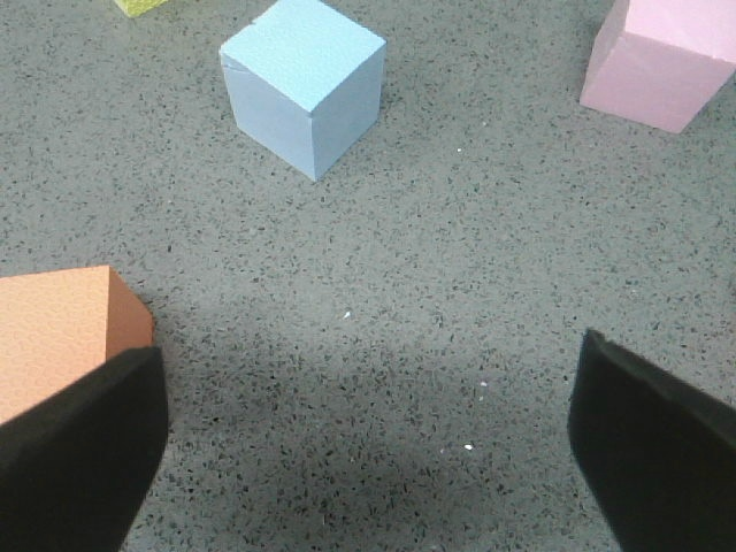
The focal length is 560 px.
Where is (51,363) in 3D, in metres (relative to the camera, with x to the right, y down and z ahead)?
(-0.114, 0.041, 0.204)

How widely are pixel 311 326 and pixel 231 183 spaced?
95mm

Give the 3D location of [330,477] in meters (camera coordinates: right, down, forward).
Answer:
(-0.017, 0.100, 0.250)

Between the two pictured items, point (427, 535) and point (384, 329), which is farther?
point (384, 329)

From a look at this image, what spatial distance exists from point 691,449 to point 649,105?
0.31 metres

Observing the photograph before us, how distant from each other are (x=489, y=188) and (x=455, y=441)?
0.462 feet

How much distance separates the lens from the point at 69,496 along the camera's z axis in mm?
72

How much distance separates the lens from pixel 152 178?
31.1 cm

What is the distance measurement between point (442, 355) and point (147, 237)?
16.3 cm

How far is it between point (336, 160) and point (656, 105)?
190mm

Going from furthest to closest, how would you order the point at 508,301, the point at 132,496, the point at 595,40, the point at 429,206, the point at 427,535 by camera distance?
the point at 595,40 → the point at 429,206 → the point at 508,301 → the point at 427,535 → the point at 132,496

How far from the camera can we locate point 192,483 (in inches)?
9.67

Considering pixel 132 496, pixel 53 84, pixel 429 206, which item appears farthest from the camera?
pixel 53 84

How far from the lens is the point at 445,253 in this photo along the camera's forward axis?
302mm

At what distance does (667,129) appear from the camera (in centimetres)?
34.6

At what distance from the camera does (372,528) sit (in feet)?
0.80

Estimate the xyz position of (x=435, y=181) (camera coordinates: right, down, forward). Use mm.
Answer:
(38, -40, 322)

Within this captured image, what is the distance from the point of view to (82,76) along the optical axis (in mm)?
340

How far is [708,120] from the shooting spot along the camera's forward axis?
35.3cm

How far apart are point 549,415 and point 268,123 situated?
0.667 ft

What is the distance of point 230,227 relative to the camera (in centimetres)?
30.1

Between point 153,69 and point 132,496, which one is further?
point 153,69
